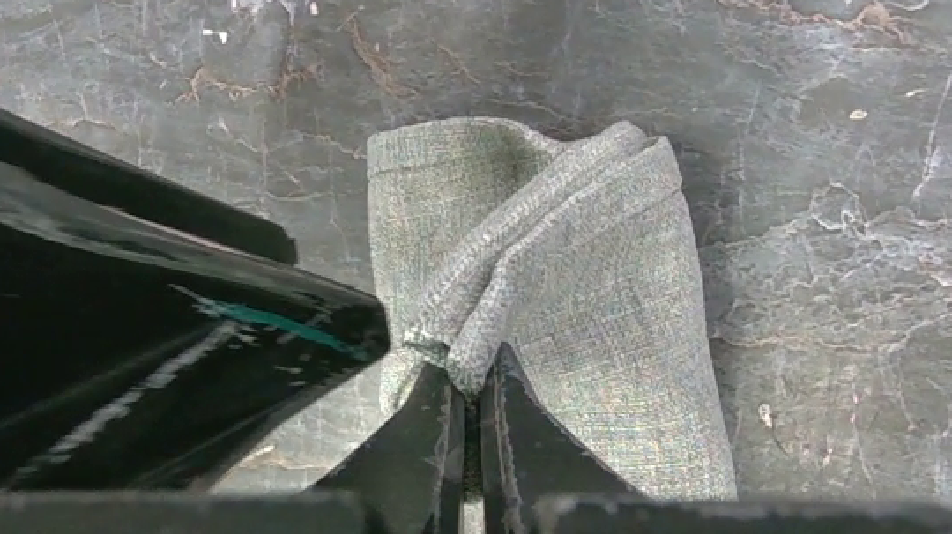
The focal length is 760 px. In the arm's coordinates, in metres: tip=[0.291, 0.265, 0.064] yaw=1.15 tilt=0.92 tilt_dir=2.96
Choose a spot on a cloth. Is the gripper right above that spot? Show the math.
Cloth: at (533, 242)
Spot straight below the gripper: (540, 334)
Offset right in the picture ≈ 0.013 m
Offset up in the picture ≈ 0.023 m
Picture right, in the arm's axes = (cos(yaw), sin(yaw)) = (cos(1.15), sin(1.15)) = (0.408, 0.913)
Picture up, in the arm's axes = (-sin(yaw), cos(yaw)) = (-0.913, 0.408)
Move = offset right × picture right + offset up × picture up = 0.013 × (0.408, 0.913) + 0.023 × (-0.913, 0.408) = (-0.016, 0.021) m
New position = tip + move = (0.291, 0.265) + (-0.016, 0.021) = (0.275, 0.286) m
Distance to move = √((-0.016)² + 0.021²) = 0.026 m
Lined up (within 0.02 m)? 0.026 ≥ 0.02, so no
